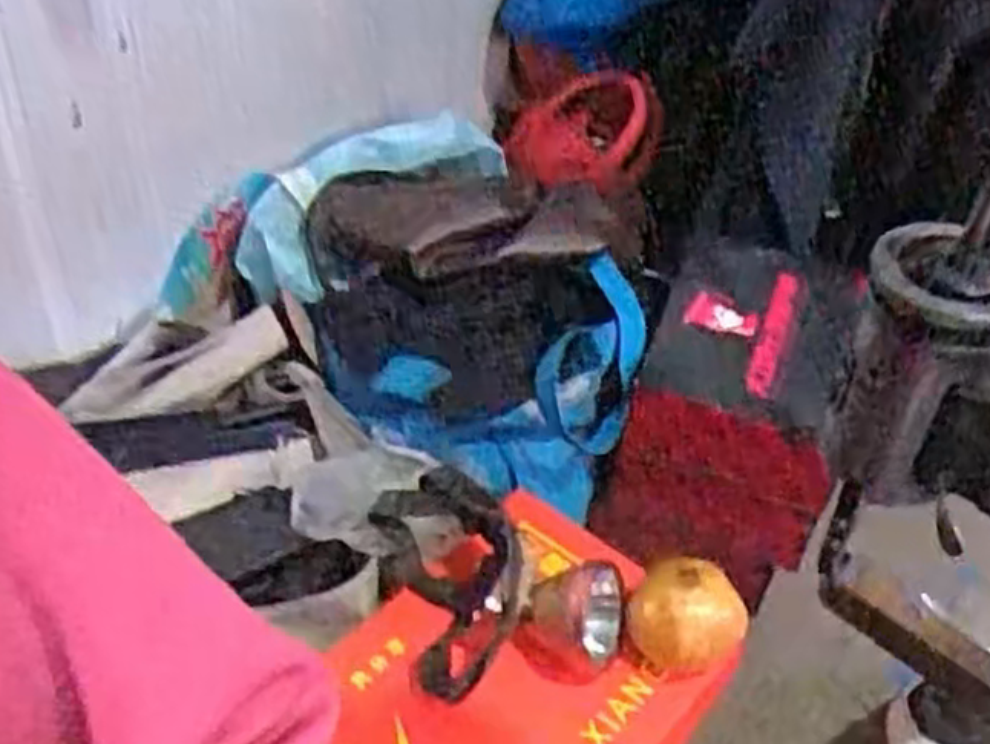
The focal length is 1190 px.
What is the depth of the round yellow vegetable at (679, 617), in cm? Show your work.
Edges: (624, 618), (749, 618)
True size: about 8.6 cm
Apparent size = 749 - 624 = 125 px
Depth = focal length * true size / apparent size = 1190 * 8.6 / 125 = 81.9 cm
